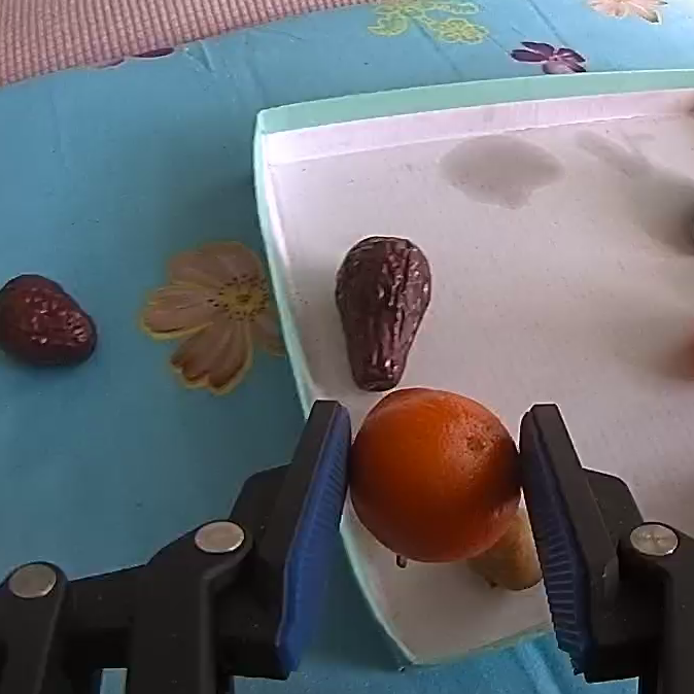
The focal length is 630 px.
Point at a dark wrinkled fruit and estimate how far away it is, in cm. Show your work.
Position in the image: (385, 281)
Endpoints: (339, 314), (424, 314)
Size in pixels = 424 - 339 = 85 px
Real size ≈ 3.0 cm
Depth = focal length * real size / size in pixels = 630 * 3.0 / 85 = 22.2 cm
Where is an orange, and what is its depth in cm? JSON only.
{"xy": [430, 458], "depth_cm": 10.9}
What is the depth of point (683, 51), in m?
0.41
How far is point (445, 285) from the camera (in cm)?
25.3
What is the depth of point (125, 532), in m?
0.17
